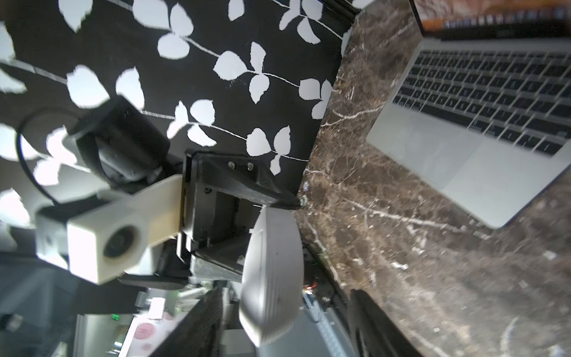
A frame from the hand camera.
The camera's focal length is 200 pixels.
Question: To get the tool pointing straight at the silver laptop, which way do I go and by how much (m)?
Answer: right 0.286, up 0.029

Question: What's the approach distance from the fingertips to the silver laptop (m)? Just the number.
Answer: 0.248

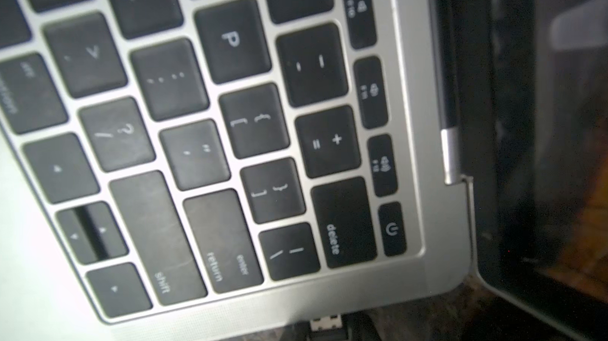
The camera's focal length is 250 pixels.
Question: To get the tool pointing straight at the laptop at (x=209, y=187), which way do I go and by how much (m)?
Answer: left 0.035, up 0.052

